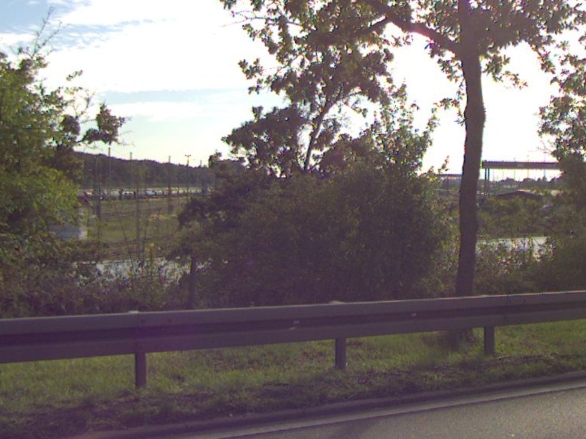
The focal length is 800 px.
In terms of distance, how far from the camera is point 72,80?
39.0 ft

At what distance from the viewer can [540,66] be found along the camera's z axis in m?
9.38

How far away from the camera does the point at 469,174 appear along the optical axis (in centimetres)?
920

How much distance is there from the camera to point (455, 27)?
29.1ft

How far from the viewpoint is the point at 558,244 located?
15.2 m

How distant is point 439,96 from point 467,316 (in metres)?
4.68

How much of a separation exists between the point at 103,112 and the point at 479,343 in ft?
27.0

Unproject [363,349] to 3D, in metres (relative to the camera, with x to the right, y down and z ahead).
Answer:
(0.74, 1.31, 8.39)

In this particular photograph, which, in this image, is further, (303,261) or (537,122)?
(537,122)

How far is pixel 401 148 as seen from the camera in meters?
13.0

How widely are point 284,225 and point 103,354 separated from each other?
601 cm

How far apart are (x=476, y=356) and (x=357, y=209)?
15.6 feet

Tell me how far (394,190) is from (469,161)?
12.2 ft

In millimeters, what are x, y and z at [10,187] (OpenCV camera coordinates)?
(-3782, -421, 10676)

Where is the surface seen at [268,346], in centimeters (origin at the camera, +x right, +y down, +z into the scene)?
(-26, 127, 826)

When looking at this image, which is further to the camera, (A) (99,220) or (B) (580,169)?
(B) (580,169)

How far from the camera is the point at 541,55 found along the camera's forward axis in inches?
373

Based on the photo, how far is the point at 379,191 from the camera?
12.6 metres

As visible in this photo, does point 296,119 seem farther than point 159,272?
Yes

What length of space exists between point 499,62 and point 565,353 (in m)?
4.39

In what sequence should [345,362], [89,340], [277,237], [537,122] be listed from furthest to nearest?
1. [537,122]
2. [277,237]
3. [345,362]
4. [89,340]

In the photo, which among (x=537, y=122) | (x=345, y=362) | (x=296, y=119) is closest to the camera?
(x=345, y=362)

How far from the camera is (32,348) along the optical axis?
5706mm
